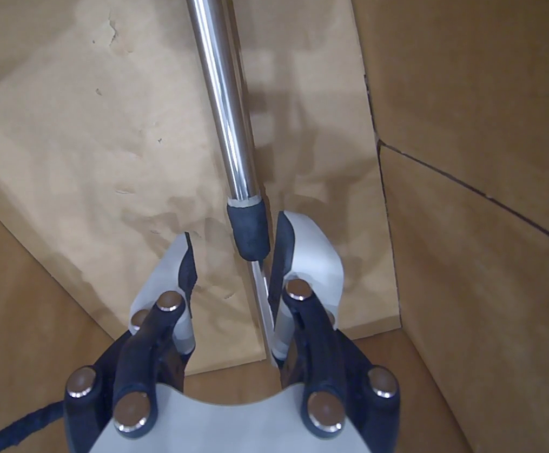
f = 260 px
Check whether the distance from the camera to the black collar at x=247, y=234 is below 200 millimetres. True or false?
True
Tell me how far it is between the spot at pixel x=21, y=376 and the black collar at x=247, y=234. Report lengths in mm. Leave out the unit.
156
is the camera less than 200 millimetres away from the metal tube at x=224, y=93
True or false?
True
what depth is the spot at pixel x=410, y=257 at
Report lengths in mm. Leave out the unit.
150
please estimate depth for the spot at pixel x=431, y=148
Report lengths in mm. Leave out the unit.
96
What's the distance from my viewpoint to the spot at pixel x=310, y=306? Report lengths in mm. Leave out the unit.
84
